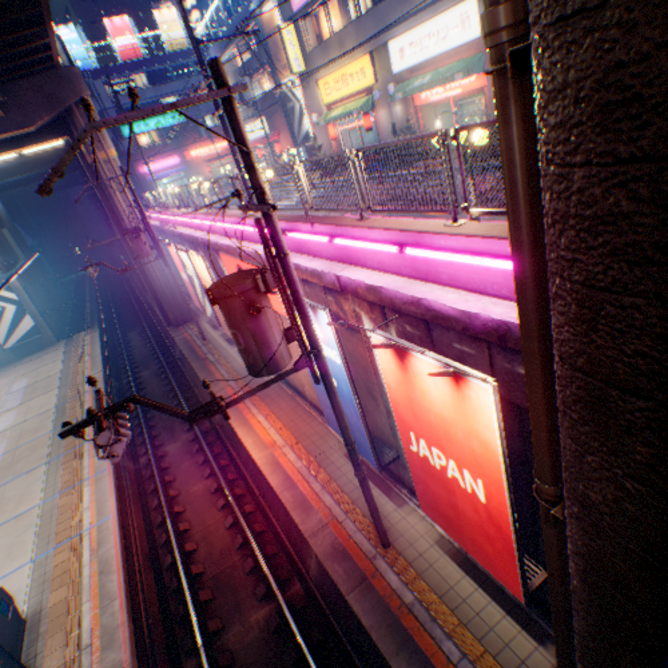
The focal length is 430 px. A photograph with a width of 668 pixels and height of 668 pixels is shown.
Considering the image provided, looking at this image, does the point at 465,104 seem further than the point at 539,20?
Yes

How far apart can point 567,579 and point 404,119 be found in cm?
2210

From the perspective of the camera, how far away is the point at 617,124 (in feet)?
3.83

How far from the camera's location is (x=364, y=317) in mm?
8591

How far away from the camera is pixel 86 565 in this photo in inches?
481

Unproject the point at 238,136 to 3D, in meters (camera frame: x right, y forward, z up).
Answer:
(-1.35, 6.16, 2.79)

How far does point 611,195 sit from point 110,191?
29334 millimetres

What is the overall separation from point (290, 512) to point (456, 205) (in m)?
9.26

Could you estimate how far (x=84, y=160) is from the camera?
25.5 metres

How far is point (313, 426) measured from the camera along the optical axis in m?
14.9

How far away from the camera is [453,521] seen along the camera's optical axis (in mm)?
7718

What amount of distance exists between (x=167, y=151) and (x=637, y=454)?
6246cm

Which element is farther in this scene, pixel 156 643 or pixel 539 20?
pixel 156 643

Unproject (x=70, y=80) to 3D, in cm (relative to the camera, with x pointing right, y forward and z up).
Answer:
(-1388, 2312, 1333)

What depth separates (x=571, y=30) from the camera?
1.18 m

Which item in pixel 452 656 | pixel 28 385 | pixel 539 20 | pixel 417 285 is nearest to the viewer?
pixel 539 20

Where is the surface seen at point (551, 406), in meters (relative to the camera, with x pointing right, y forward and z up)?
(1.24, 2.40, -0.42)

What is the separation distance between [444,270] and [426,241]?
0.51m

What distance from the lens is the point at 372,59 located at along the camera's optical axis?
69.8 ft

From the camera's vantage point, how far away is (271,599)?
1096 centimetres

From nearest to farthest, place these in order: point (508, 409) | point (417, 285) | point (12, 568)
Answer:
point (508, 409)
point (417, 285)
point (12, 568)

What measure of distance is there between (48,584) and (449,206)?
1436 cm

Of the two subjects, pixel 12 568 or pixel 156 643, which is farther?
pixel 12 568
